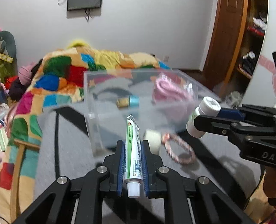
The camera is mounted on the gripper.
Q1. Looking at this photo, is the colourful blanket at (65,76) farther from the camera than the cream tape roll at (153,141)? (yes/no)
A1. yes

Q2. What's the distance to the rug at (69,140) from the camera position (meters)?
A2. 0.204m

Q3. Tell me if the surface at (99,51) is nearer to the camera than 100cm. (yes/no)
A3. yes

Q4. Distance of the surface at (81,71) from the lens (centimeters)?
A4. 63.3cm

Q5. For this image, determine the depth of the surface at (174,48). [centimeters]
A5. 187.8cm

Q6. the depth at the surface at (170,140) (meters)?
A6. 0.232m

